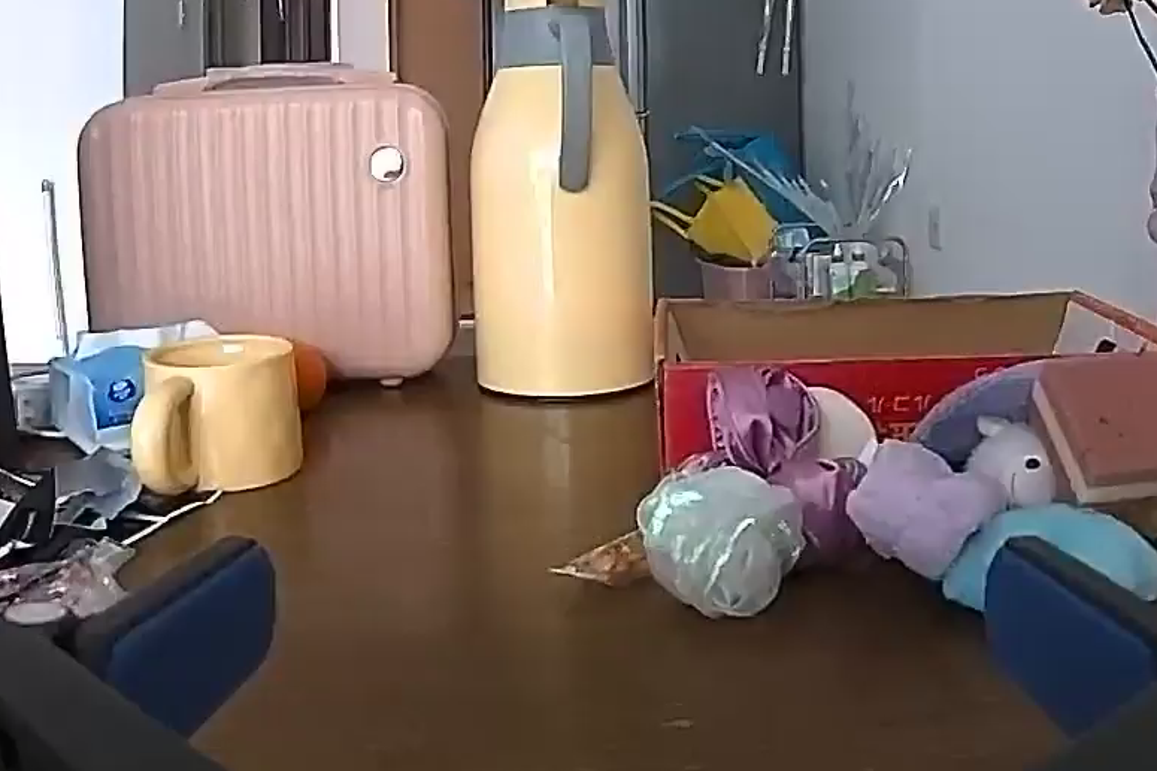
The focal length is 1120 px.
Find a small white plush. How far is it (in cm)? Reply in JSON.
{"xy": [1011, 463], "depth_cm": 49.6}
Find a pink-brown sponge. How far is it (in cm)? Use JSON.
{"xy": [1150, 431], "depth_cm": 46.3}
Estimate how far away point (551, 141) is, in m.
0.809
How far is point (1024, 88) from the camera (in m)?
1.847
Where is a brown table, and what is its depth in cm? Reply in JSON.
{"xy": [493, 662], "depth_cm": 41.9}
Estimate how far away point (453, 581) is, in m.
0.499
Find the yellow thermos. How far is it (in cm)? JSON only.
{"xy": [563, 229], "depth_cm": 81.9}
